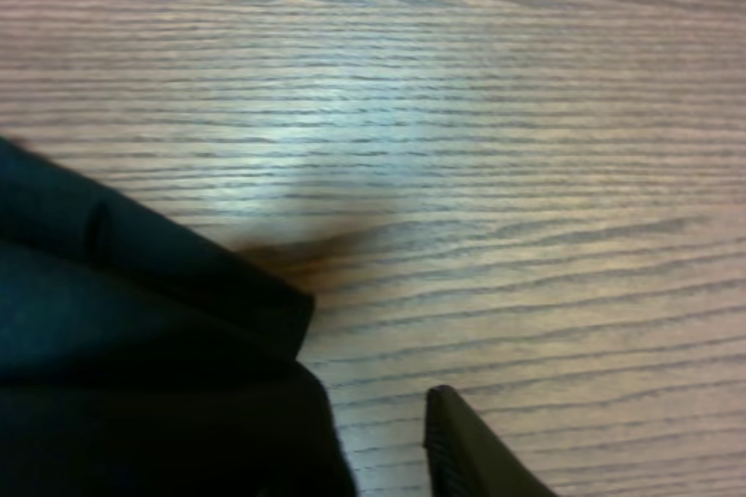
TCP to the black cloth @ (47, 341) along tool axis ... 2.1 in.
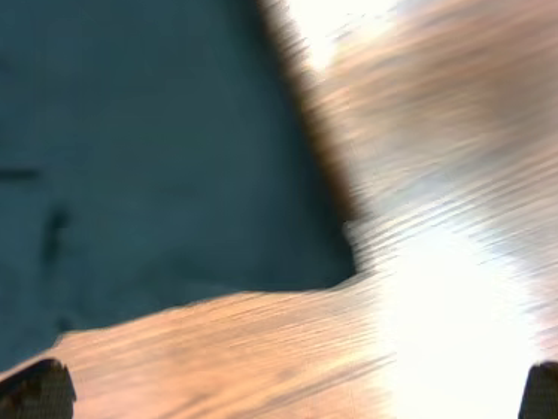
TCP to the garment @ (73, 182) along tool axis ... 7.6 in.
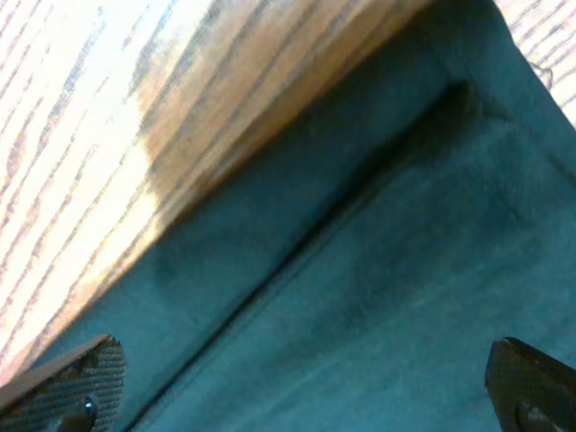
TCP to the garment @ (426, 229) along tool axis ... 2.7 in.
